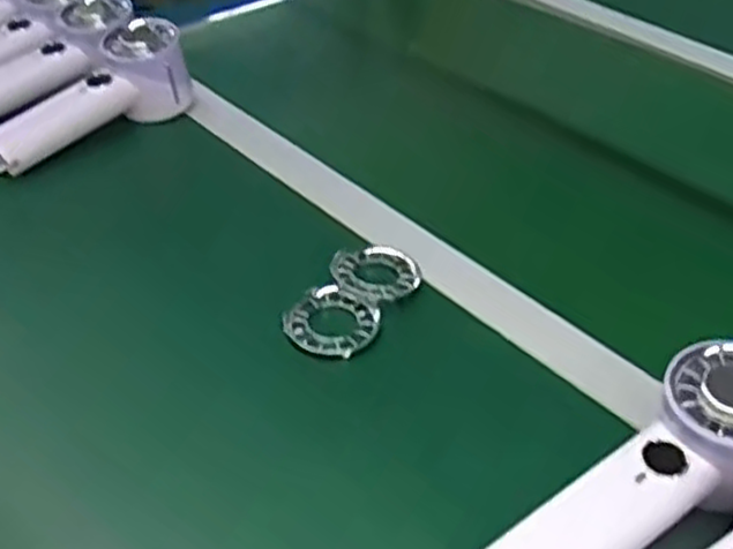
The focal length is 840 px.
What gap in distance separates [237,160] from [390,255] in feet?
0.47

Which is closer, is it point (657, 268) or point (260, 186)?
point (260, 186)

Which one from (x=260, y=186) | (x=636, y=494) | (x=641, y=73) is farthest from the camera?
(x=641, y=73)

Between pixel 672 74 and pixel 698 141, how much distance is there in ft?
0.23

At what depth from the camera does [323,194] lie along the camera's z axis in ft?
2.04

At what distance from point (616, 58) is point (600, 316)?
245 millimetres

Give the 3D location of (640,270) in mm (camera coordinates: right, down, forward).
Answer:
(260, -4, 795)

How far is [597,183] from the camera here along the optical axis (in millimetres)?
778

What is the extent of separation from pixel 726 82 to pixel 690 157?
0.07m

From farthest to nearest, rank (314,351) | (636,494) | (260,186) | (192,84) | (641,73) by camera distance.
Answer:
(641,73), (192,84), (260,186), (314,351), (636,494)

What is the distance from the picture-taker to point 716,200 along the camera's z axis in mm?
815

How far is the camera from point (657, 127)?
806 mm

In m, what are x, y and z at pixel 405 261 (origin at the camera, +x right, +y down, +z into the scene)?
(0.026, -0.009, 0.566)

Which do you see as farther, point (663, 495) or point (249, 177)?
point (249, 177)

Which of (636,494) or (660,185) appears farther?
(660,185)

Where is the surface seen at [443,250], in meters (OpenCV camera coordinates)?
(0.058, -0.018, 0.631)

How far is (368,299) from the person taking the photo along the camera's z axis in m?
0.54

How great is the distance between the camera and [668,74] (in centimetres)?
79.1

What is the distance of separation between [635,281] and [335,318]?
0.38 m

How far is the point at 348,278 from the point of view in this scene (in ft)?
1.78

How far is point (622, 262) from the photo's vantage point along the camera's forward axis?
0.79 meters

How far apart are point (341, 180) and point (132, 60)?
0.21 m

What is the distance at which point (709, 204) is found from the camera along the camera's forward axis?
0.81 m
